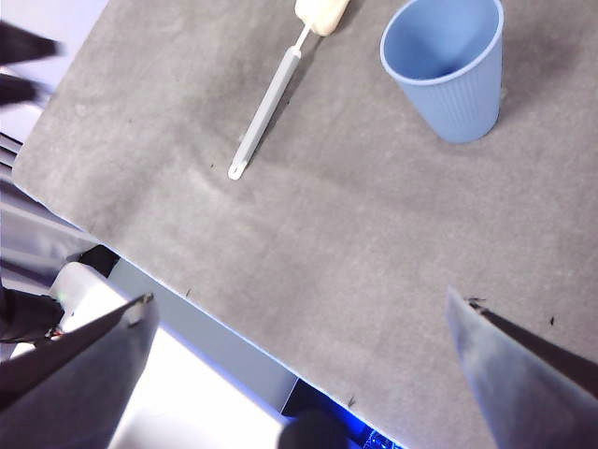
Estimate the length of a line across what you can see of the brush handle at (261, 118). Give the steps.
Real span ≈ 16.6 cm
Edges: (232, 178), (296, 48)
Span in pixels = √((296 - 232)² + (178 - 48)²) = 145 px
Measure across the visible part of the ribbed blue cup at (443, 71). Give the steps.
Real span ≈ 8.1 cm
Edges: (387, 71), (501, 71)
Span in pixels = 501 - 387 = 114 px
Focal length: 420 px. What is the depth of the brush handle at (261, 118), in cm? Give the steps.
Distance from the camera = focal length × real span / span in pixels = 420 × 16.6 / 145 = 48.1 cm
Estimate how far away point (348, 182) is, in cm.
41.2
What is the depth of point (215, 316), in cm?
43.4
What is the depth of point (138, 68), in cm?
66.3
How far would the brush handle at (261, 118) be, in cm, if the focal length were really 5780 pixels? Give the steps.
Distance from the camera = focal length × real span / span in pixels = 5780 × 16.6 / 145 = 661.7 cm
